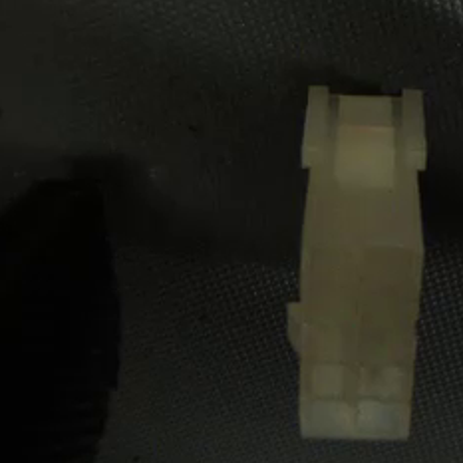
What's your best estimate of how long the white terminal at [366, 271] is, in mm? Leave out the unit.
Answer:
31
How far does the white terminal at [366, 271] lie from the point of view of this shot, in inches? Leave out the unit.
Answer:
3.9
